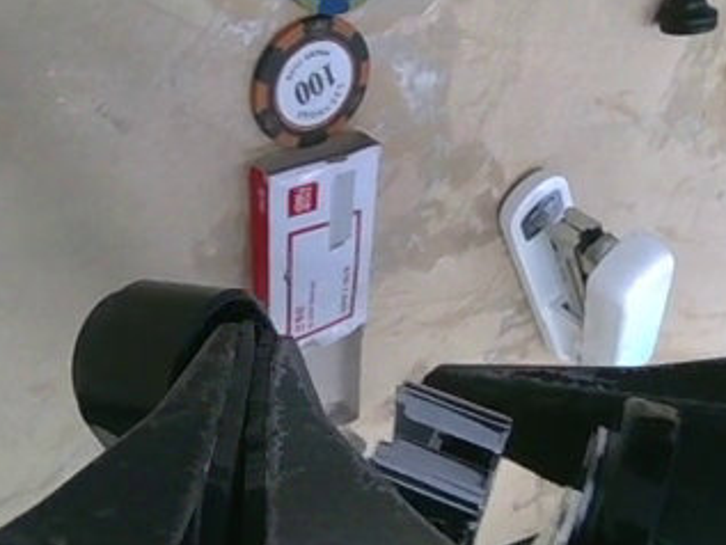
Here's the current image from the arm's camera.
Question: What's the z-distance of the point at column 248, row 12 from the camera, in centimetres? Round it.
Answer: Its depth is about 26 cm.

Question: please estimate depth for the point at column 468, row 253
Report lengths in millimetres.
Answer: Looks like 371 mm.

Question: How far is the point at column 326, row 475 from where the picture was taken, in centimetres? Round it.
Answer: Around 9 cm.

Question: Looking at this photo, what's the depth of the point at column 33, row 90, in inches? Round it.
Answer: Roughly 9 in.

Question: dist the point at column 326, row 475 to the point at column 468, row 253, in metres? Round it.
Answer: It's about 0.28 m.

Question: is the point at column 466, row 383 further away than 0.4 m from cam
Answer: no

